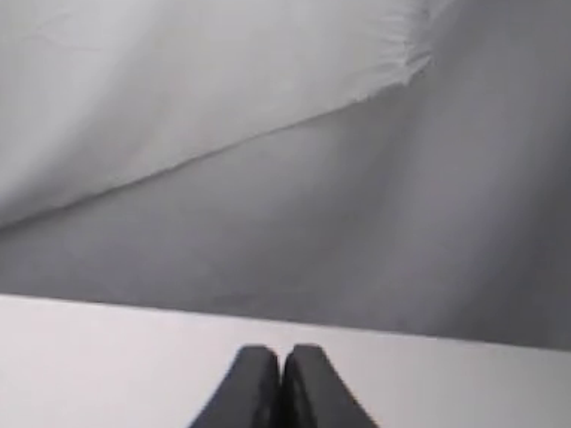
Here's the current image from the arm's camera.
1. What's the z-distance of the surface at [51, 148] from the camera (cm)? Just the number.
98.1
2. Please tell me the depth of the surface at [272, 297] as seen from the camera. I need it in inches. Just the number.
40.8
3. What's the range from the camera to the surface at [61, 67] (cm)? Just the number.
94.1
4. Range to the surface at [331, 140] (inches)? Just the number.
37.2
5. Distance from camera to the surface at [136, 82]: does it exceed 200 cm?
No
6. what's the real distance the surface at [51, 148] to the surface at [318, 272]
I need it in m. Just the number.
0.398
